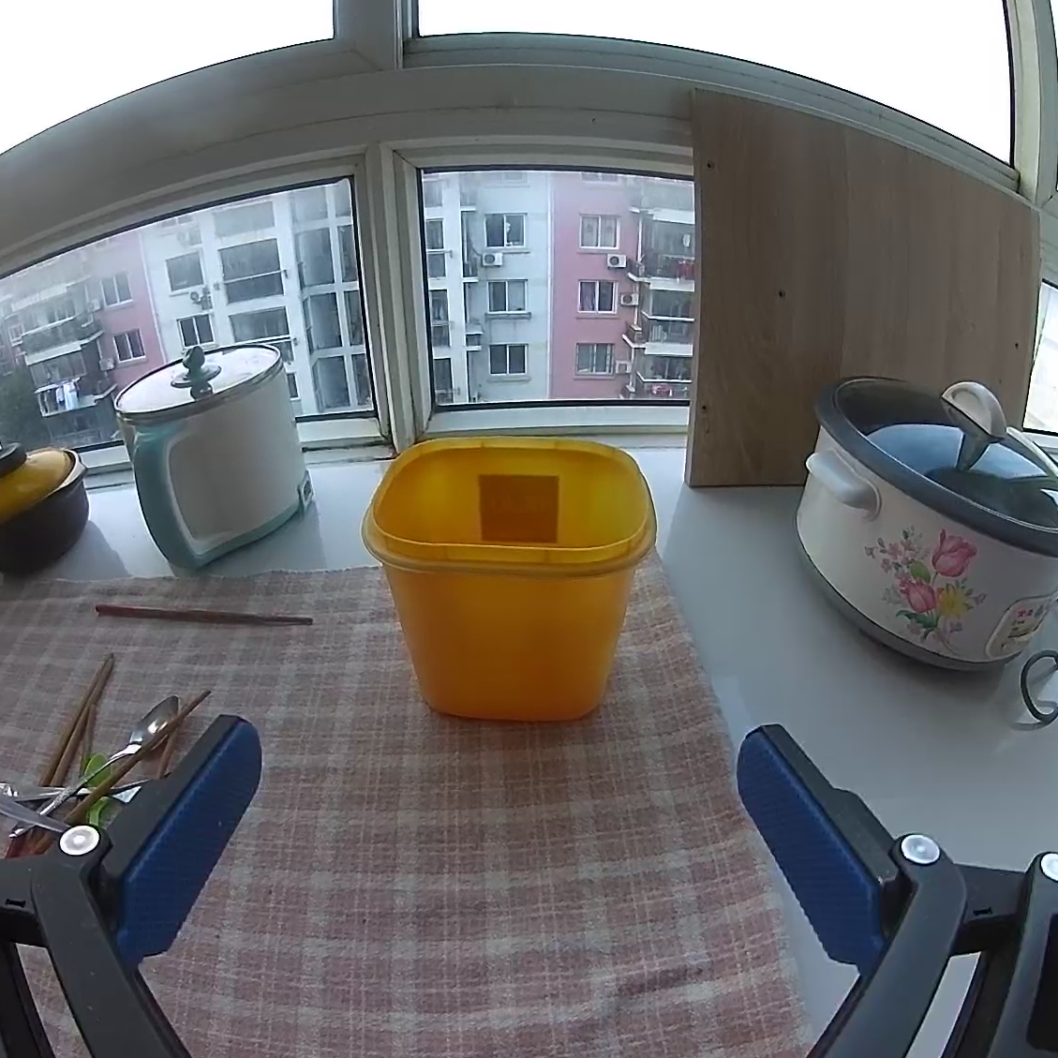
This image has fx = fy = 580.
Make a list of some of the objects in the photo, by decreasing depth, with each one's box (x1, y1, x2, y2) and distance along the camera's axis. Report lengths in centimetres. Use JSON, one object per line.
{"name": "wooden board", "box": [687, 92, 1040, 486], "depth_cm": 45.2}
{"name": "white slow cooker", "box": [115, 345, 312, 567], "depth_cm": 42.8}
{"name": "metal spoon", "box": [37, 695, 180, 816], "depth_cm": 33.4}
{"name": "wooden chopstick", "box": [39, 654, 115, 786], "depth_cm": 29.9}
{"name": "yellow plastic bin", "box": [363, 439, 656, 721], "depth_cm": 25.4}

